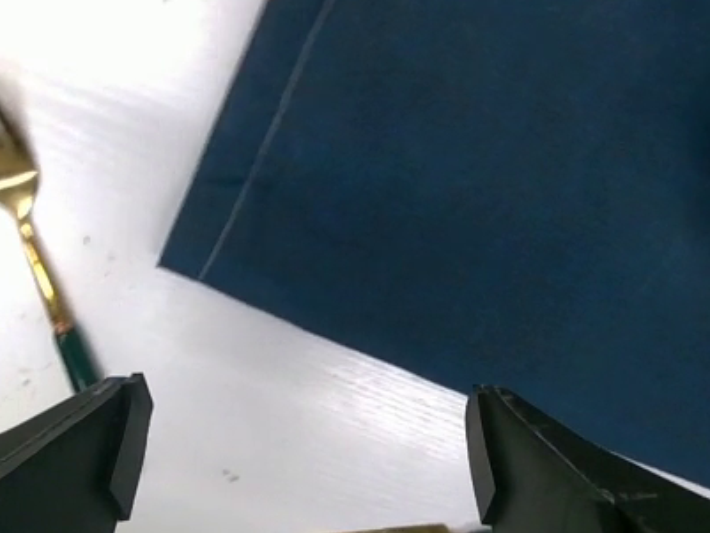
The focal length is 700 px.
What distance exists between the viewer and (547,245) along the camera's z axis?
12.10 inches

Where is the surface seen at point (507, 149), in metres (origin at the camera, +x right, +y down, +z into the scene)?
(0.062, -0.047, 0.290)

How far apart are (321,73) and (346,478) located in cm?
19.2

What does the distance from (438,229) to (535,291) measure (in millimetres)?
56

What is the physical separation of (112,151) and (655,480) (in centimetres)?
23.3

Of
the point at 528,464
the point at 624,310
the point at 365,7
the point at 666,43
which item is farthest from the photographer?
the point at 624,310

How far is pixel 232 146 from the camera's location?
27.2cm

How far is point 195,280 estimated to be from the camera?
0.288 metres

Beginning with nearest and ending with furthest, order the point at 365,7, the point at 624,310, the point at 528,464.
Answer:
the point at 528,464
the point at 365,7
the point at 624,310

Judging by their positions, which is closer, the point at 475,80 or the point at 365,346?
the point at 475,80

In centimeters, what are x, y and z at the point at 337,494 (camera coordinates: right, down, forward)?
(-0.9, 11.5, 34.2)

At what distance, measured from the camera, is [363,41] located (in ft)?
0.876

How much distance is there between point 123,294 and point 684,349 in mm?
262

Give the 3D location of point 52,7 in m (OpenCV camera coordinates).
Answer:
(-0.107, -0.091, 0.249)

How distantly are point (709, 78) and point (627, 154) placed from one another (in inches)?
1.67

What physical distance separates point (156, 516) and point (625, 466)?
0.945 ft

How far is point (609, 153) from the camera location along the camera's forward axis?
297mm

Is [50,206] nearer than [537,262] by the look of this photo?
Yes

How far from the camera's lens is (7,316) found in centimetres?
28.6

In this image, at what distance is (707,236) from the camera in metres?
0.317

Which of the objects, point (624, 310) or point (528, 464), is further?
point (624, 310)

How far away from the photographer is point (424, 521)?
35.6cm

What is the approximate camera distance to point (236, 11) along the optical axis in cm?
25.8
